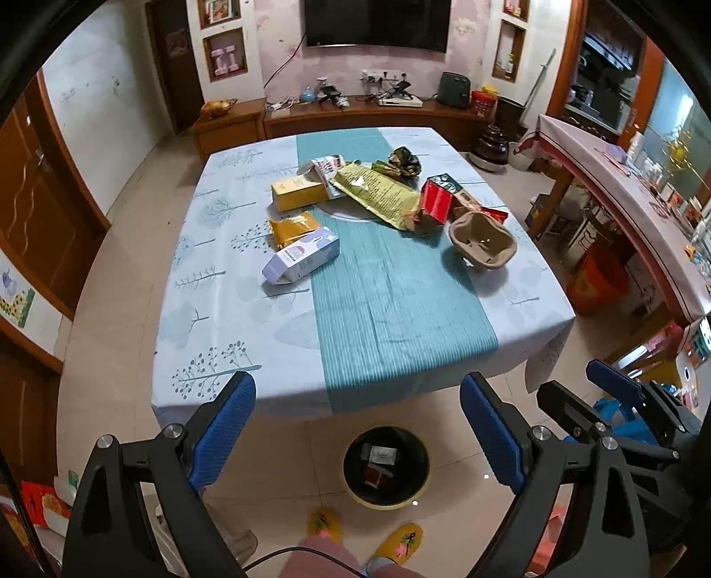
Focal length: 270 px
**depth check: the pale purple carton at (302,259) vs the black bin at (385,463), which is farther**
The black bin.

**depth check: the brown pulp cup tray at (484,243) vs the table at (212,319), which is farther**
The brown pulp cup tray.

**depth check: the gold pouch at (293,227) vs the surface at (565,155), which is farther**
The surface at (565,155).

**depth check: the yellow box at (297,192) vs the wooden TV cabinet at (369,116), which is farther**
The wooden TV cabinet.

